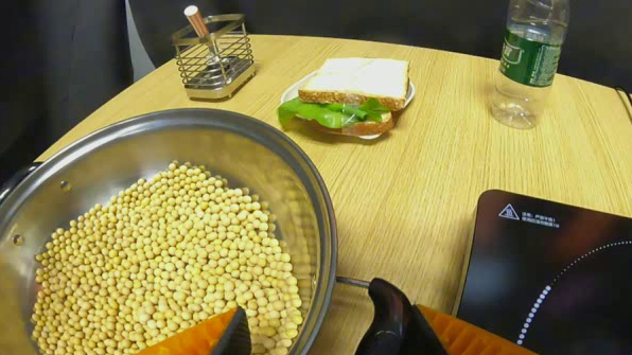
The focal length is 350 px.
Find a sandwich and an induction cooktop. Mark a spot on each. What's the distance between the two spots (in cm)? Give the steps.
Sandwich: pixel (353, 93), depth: about 34.6 cm
Induction cooktop: pixel (608, 289), depth: about 14.2 cm
Difference in the image plane: about 22.4 cm
Depth difference = 34.6 - 14.2 = 20.4 cm
Total distance = sqrt(difference in the image plane^2 + depth difference^2) = sqrt(22.4^2 + 20.4^2) = 30.3 cm
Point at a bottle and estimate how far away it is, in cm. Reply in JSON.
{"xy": [538, 9], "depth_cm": 23.6}
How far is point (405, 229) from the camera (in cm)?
26.0
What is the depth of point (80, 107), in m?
0.727
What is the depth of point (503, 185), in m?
0.277
